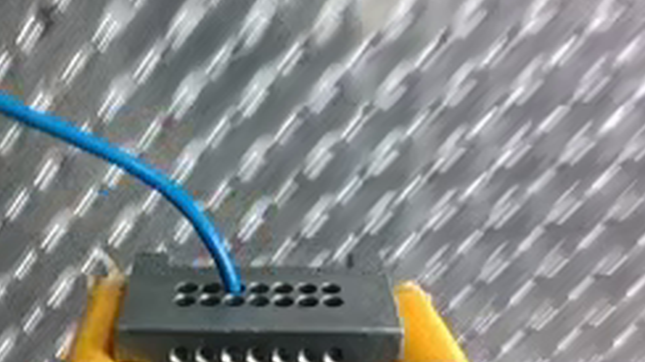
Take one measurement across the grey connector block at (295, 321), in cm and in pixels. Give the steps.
Actual span: about 4.5 cm
Endpoints: (117, 321), (397, 321)
Apparent span = 397 - 117 = 280 px
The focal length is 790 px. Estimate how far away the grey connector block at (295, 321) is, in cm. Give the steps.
Distance from the camera = focal length * actual span / apparent span = 790 * 4.5 / 280 = 12.7 cm
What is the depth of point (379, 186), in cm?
24.4
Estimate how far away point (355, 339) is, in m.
0.127
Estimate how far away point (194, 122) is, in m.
0.230
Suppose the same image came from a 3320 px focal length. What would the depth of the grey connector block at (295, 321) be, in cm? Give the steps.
Distance from the camera = focal length * actual span / apparent span = 3320 * 4.5 / 280 = 53.4 cm
